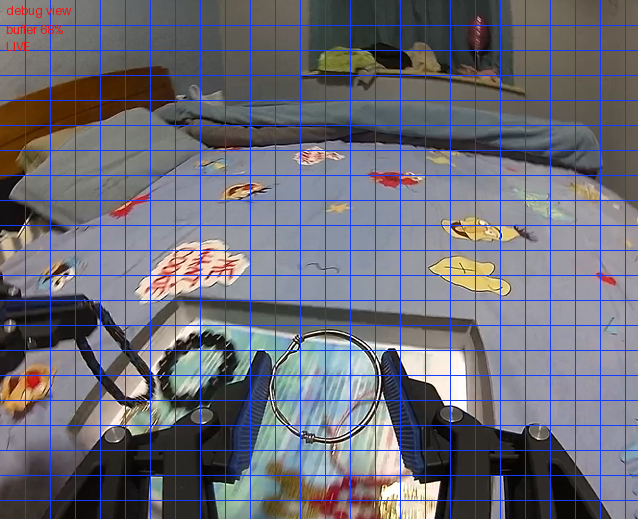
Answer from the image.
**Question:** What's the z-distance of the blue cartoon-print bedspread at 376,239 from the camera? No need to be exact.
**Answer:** 41 cm

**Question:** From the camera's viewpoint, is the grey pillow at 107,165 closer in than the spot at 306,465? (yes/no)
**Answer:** No

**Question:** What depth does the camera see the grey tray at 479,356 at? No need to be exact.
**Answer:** 19 cm

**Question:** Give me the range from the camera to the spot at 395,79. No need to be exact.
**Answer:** 179 cm

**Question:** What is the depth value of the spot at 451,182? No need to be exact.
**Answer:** 61 cm

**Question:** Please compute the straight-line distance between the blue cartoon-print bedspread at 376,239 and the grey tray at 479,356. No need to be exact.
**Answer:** 25 cm

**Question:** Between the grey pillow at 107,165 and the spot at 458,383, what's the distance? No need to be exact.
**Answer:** 101 cm

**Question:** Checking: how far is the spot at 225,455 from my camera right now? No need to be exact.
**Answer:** 6 cm

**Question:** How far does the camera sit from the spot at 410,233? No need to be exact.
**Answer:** 42 cm

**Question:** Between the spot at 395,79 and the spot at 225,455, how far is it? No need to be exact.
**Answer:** 224 cm

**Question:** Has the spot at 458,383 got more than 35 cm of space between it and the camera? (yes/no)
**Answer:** No

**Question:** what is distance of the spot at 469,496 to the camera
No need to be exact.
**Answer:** 4 cm

